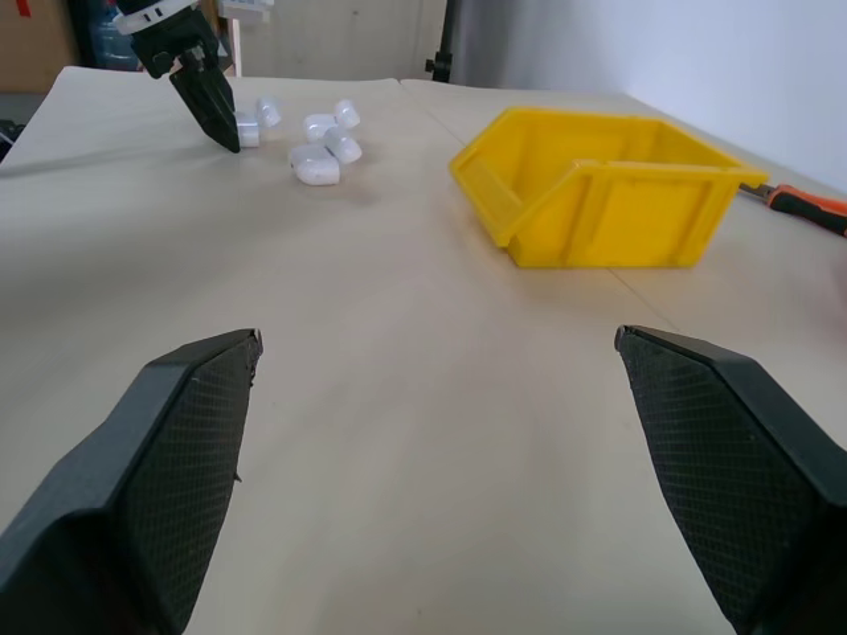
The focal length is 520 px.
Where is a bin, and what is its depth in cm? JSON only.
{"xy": [569, 188], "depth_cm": 32.3}
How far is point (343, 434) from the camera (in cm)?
22.8
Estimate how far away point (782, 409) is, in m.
0.066
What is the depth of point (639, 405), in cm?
9.5
